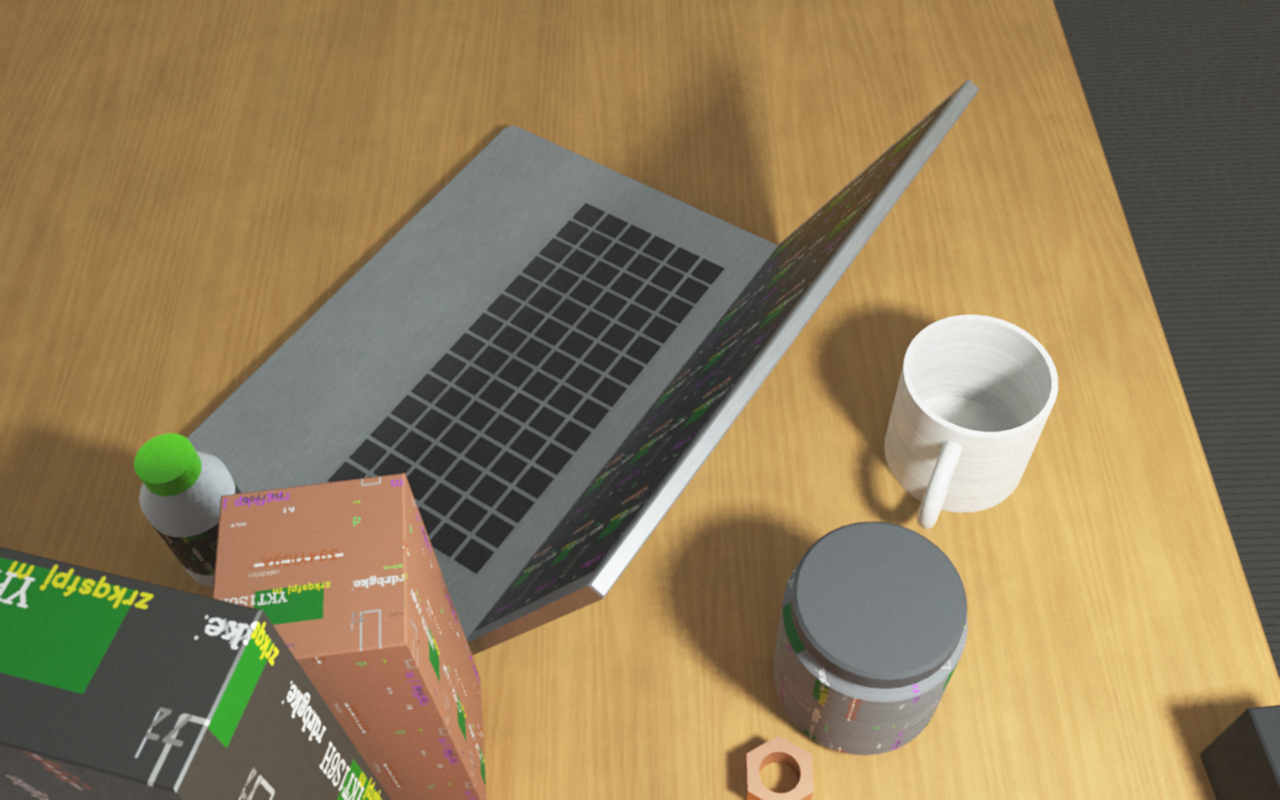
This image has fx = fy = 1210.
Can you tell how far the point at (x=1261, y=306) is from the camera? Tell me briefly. Roughly 193.3 centimetres from the viewpoint.
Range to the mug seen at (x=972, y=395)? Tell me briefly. About 73.1 centimetres.
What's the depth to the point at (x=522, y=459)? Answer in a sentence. The point at (x=522, y=459) sits about 71.2 centimetres away.
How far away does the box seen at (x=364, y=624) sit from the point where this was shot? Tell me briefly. 43.7 centimetres, roughly.
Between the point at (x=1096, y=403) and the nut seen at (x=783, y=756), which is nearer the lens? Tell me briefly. Closer: the nut seen at (x=783, y=756)
